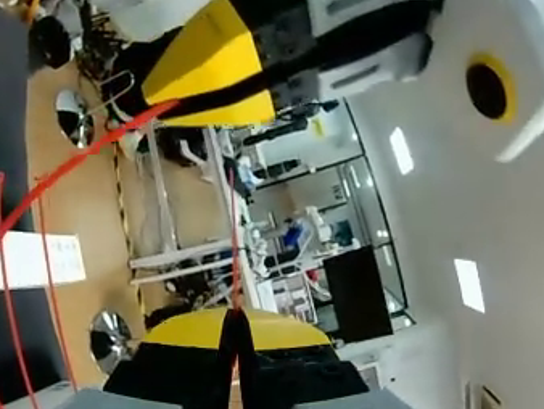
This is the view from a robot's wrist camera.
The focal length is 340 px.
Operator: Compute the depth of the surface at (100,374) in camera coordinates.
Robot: 140cm
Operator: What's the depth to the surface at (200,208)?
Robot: 372cm
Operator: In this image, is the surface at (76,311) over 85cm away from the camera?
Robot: yep
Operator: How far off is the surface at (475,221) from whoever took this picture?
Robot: 283cm
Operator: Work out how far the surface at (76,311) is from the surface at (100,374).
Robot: 35cm
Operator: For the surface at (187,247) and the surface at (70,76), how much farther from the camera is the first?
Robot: 132cm
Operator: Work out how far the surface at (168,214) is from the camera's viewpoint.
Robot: 239cm
